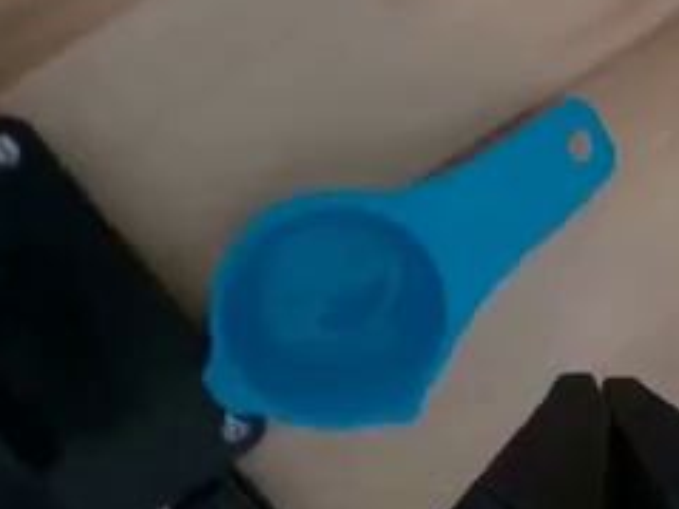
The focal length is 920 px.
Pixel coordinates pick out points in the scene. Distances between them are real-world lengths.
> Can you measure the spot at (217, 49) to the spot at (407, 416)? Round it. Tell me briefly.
roughly 0.13 meters
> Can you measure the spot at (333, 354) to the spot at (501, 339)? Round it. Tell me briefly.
roughly 0.06 meters
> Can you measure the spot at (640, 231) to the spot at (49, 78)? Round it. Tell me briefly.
roughly 0.20 meters
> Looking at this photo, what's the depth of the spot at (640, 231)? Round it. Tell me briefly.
Roughly 0.32 meters from the viewpoint.
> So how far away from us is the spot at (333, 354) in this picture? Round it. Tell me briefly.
Around 0.31 meters.
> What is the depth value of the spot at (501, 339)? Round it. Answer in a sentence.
It's 0.33 meters away.
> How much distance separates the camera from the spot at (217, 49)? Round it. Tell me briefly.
Maybe 0.30 meters.
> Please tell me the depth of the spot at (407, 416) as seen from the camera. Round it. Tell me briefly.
Close to 0.29 meters.
